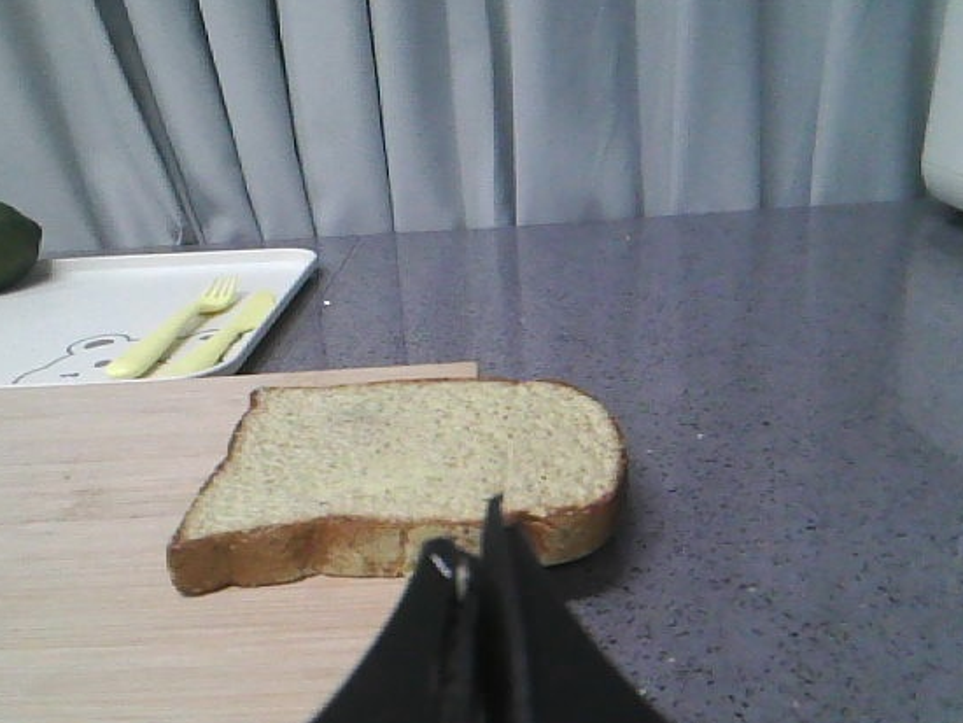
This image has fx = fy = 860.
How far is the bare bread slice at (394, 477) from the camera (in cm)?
28.3
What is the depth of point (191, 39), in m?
0.717
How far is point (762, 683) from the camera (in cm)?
23.3
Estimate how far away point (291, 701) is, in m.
0.218
